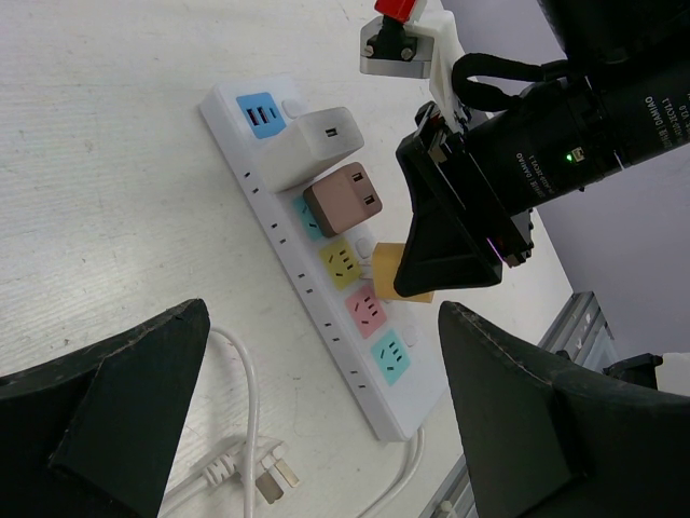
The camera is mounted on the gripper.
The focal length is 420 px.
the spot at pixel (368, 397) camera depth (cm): 32.4
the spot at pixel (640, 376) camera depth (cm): 40.9
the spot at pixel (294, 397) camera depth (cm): 30.2
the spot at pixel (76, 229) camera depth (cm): 24.0
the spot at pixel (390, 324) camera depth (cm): 34.4
